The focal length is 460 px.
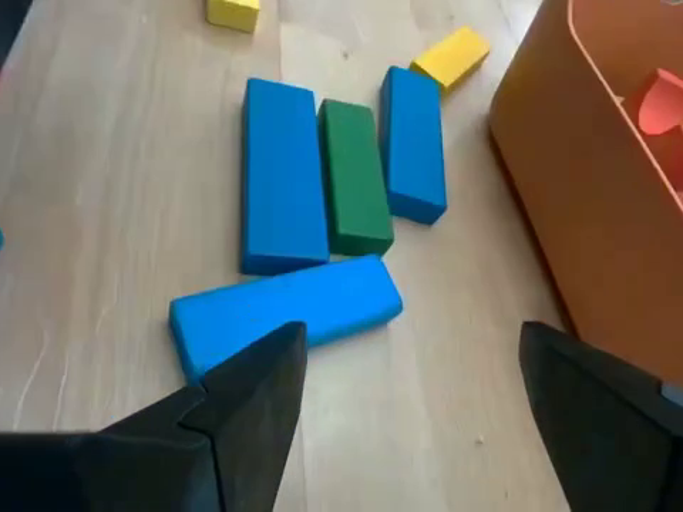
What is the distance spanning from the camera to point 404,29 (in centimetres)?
29.5

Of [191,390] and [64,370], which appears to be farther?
[64,370]

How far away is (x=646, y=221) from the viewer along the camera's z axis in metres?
0.16

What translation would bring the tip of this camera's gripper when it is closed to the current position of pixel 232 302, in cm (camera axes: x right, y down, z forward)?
(-5.1, -0.4, 3.8)

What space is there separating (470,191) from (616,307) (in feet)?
0.29

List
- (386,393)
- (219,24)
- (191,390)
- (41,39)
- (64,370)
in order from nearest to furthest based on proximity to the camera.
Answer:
(191,390), (64,370), (386,393), (41,39), (219,24)

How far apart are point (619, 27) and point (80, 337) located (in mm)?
316

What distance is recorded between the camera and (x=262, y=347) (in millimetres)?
89

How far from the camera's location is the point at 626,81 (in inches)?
11.54

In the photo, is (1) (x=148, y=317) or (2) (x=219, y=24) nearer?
(1) (x=148, y=317)

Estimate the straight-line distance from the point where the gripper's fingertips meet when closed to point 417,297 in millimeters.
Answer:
80

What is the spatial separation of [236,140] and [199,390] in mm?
148

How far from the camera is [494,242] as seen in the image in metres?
0.22

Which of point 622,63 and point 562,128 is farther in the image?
point 622,63

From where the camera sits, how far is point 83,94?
186 millimetres

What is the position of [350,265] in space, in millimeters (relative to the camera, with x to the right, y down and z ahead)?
(4, 3, 169)

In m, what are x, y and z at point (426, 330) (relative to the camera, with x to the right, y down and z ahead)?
(0.034, 0.029, 0.180)

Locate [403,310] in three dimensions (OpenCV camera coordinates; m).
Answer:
(0.025, 0.022, 0.182)

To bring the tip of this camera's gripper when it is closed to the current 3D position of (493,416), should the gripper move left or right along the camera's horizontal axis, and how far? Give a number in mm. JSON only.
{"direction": "right", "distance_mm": 41}

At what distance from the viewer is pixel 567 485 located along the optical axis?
0.267 feet

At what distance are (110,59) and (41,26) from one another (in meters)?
0.03

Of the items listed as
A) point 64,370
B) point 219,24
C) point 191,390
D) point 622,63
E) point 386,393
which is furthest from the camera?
point 622,63

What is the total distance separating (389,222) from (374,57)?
130 mm

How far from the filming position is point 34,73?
0.18 meters

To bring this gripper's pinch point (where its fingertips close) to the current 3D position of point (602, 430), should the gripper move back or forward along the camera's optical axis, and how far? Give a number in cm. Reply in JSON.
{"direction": "back", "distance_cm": 3.9}

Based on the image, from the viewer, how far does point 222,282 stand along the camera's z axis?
0.536 ft

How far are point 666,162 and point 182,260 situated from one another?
0.24 m
